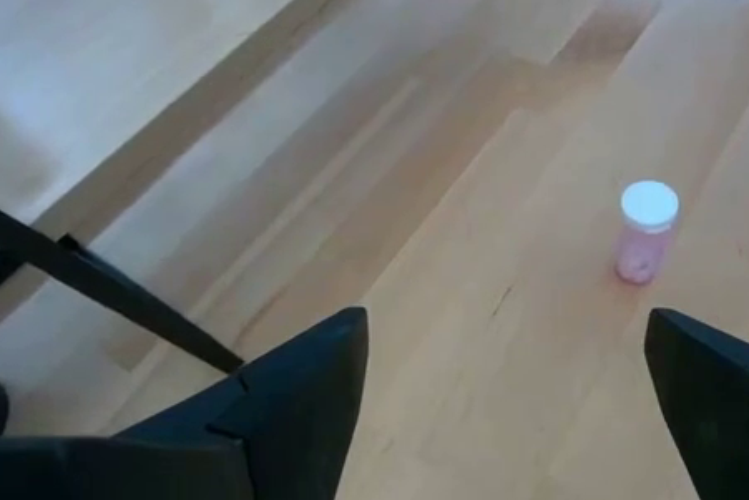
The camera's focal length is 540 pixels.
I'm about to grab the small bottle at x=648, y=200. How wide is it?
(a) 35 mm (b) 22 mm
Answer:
(b)
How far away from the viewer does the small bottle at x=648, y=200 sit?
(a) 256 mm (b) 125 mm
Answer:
(a)
